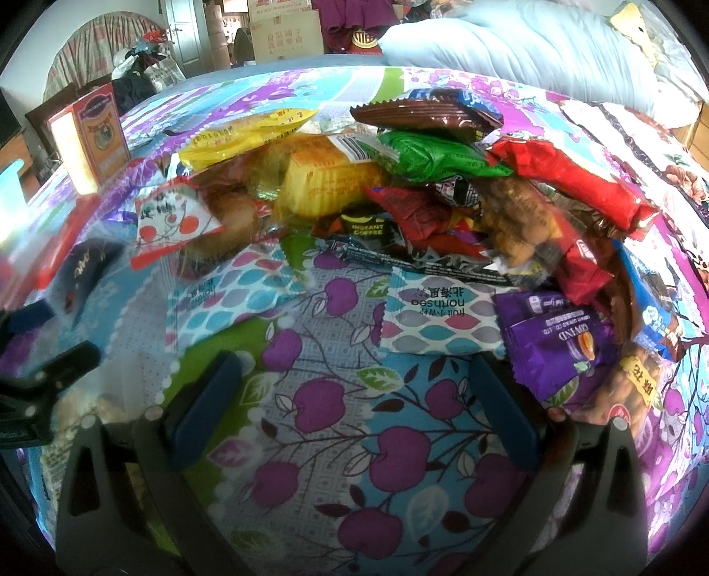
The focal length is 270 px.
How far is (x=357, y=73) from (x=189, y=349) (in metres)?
0.613

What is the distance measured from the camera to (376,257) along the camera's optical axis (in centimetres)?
13.1

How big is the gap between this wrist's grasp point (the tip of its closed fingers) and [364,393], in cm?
3.5

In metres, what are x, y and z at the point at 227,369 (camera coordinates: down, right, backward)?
(0.033, -0.045, -0.089)

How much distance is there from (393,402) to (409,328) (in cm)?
3.2

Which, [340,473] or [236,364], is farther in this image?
[236,364]

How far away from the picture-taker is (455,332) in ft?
0.344

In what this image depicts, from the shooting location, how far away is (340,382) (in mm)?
98

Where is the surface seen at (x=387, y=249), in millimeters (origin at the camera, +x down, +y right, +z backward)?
(-15, 18, -130)

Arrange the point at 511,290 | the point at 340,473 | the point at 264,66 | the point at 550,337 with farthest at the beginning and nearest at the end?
the point at 264,66
the point at 511,290
the point at 550,337
the point at 340,473

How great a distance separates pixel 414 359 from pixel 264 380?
0.060 meters

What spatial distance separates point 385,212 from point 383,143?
38 mm

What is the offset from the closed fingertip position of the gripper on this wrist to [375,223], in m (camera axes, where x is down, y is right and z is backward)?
(-0.065, 0.012, -0.002)

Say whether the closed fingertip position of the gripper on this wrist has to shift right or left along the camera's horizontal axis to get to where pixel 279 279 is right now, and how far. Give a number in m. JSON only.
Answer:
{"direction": "left", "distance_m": 0.033}

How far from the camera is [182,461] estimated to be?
5.1cm

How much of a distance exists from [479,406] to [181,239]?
14.5 centimetres

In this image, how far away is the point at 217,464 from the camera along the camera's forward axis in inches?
2.98

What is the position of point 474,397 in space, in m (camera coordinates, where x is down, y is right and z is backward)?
(0.045, 0.048, -0.091)

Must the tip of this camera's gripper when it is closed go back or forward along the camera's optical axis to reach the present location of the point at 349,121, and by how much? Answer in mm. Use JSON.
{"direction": "forward", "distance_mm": 136}

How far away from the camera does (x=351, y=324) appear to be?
0.373ft

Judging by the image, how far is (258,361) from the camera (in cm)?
10.4

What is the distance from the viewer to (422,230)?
117 mm

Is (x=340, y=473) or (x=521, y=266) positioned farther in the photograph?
(x=521, y=266)

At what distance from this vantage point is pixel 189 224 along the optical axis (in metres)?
0.112

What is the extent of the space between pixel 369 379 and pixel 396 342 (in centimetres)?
1.9

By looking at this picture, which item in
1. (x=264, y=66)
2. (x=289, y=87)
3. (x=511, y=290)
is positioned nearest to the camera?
(x=511, y=290)

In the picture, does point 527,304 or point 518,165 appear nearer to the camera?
point 518,165
